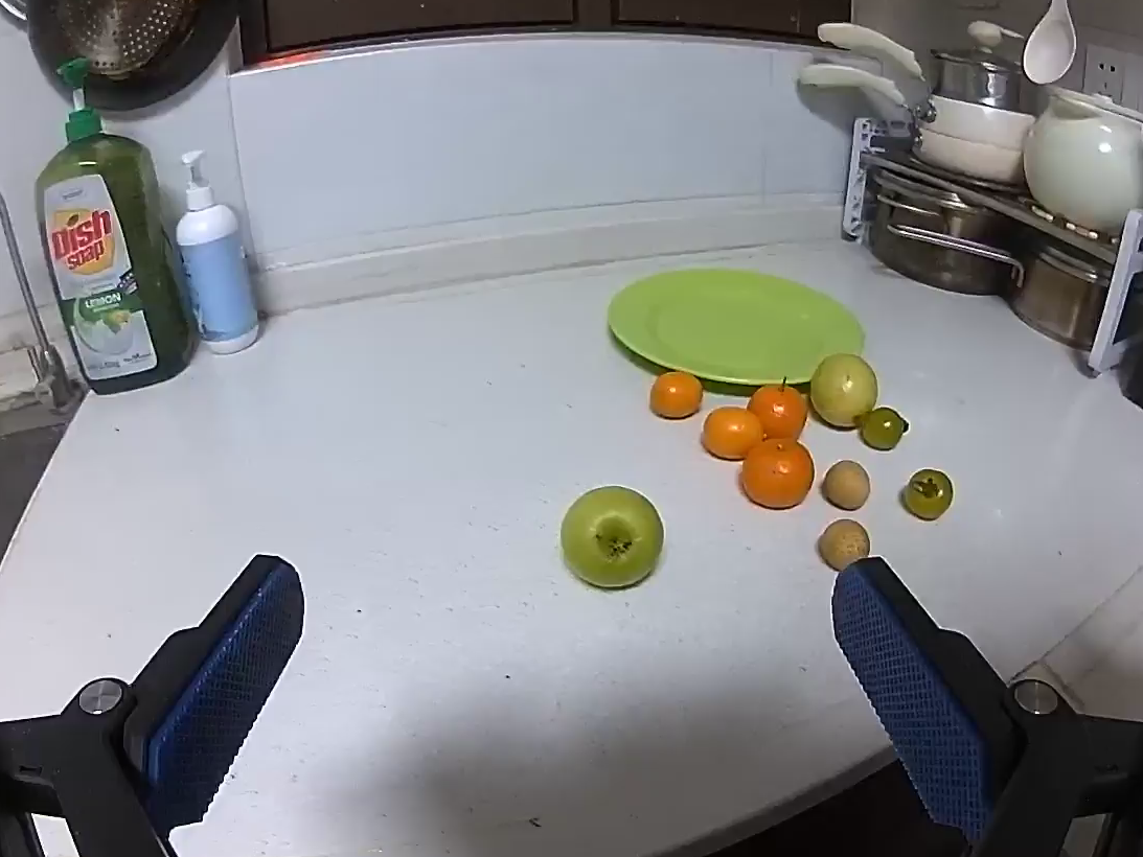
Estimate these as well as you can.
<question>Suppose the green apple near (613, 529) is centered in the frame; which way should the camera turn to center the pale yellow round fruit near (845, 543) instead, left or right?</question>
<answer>Right.</answer>
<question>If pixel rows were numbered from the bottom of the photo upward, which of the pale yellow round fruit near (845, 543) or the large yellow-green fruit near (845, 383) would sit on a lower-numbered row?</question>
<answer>The pale yellow round fruit.</answer>
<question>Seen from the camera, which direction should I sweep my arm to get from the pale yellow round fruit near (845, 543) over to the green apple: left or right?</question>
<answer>Left.</answer>
